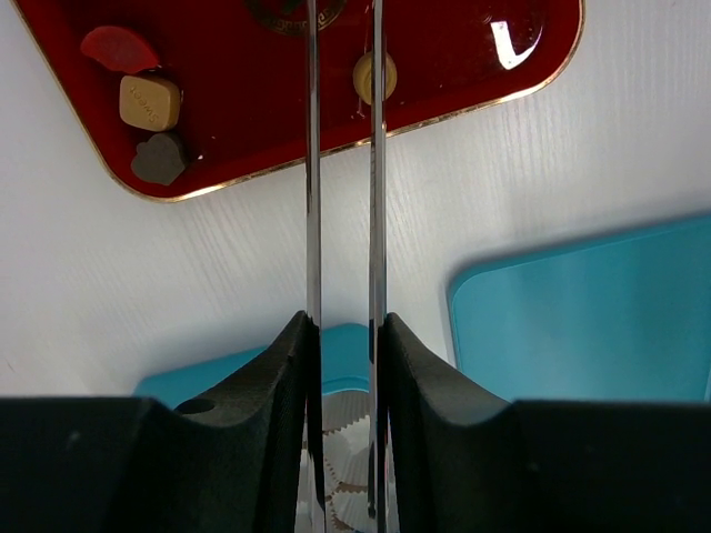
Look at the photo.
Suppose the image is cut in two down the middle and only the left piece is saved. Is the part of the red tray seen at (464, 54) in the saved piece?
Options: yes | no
no
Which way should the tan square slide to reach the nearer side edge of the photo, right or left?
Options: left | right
left
